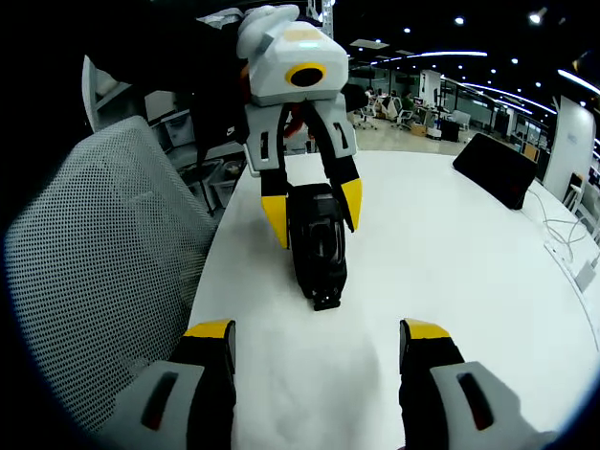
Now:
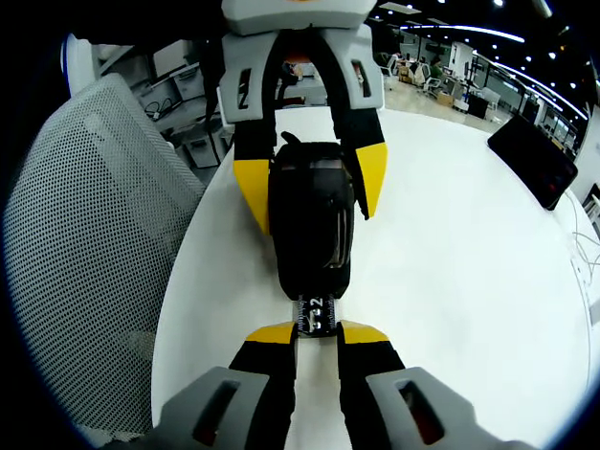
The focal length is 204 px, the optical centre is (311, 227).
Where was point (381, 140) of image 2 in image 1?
[357, 176]
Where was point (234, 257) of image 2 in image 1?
[254, 272]
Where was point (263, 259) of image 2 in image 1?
[278, 272]
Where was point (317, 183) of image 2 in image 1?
[320, 208]
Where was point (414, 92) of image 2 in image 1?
[389, 127]
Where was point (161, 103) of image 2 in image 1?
hidden
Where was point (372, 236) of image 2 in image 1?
[360, 247]
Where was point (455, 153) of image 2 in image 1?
[424, 178]
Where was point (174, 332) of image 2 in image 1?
hidden
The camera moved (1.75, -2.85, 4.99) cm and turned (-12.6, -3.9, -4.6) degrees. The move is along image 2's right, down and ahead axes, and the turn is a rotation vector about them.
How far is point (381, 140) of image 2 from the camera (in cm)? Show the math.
In image 1: (357, 176)
Lens distortion: too large to triangulate
Depth ≈ 10.6 cm
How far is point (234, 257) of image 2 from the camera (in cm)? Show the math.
In image 1: (254, 272)
Lens distortion: small
With the camera's turn undone = (254, 272) rotated by (12.6, 3.9, 4.6) degrees = (268, 222)
Shift in y = 222 − 257 = -35 px
Pixels from centre = 222 − 227 = -5 px
Depth = (focal length × move down − pixels from centre × move ahead) ÷ shift = (204 × (-2.85) − (-5) × 4.99) ÷ (-35) = (-581.4 − (-24.95)) ÷ (-35) = -556.45 ÷ (-35) = 15.9 cm
